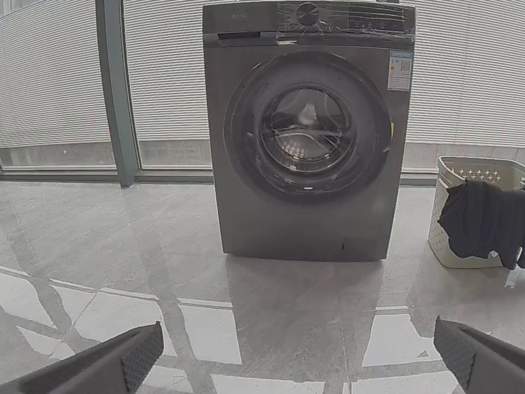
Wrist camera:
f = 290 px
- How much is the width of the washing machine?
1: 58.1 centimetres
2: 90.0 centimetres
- 1
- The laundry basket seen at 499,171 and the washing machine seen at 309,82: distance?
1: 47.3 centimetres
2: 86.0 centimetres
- 2
